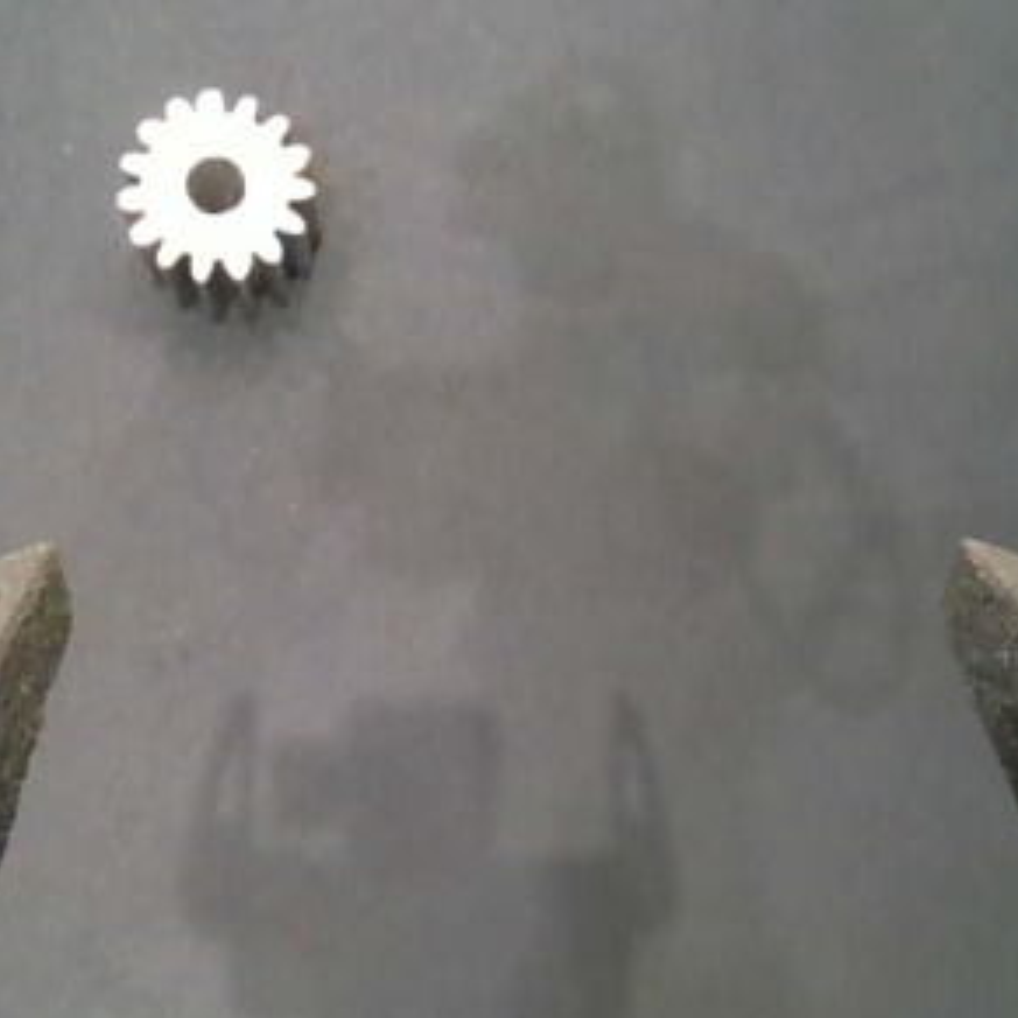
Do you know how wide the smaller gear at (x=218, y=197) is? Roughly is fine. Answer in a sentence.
To grasp the smaller gear at (x=218, y=197), the gripper must open about 5 cm.
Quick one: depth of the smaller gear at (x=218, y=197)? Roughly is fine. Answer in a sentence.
In camera coordinates, the smaller gear at (x=218, y=197) has a depth of 30 cm.
